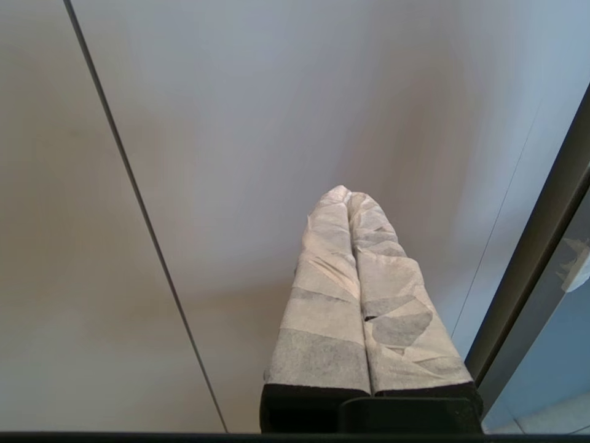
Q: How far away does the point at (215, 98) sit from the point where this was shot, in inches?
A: 12.8 in
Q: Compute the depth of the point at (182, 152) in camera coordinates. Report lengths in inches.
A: 13.6 in
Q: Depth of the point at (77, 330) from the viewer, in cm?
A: 44.1 cm
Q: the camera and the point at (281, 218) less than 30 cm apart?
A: No
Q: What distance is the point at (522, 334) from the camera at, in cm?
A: 71.5 cm
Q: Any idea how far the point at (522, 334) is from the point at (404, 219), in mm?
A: 412 mm
